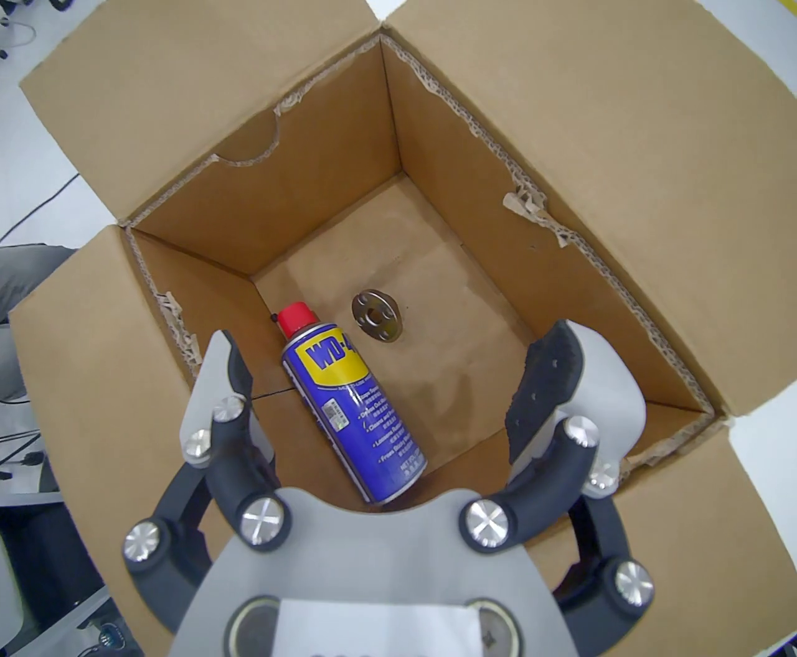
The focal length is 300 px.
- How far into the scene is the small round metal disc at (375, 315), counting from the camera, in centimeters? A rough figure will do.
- 30 centimeters
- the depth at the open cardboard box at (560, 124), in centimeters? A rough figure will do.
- 15 centimeters
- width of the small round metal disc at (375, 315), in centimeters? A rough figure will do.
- 6 centimeters
